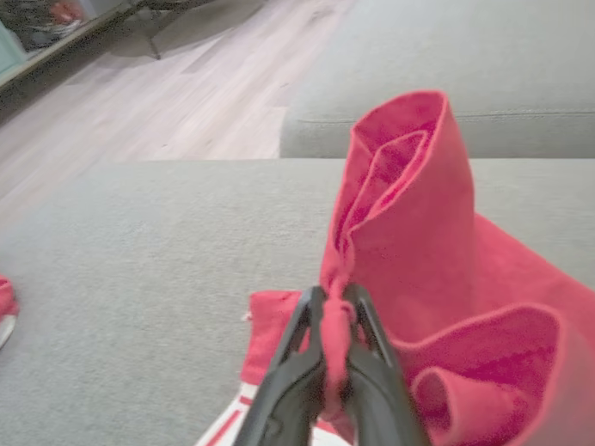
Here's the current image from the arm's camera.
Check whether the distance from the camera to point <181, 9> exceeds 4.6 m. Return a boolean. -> false
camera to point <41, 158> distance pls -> 1.60 m
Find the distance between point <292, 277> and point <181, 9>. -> 2.71 m
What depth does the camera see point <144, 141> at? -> 1.46 m
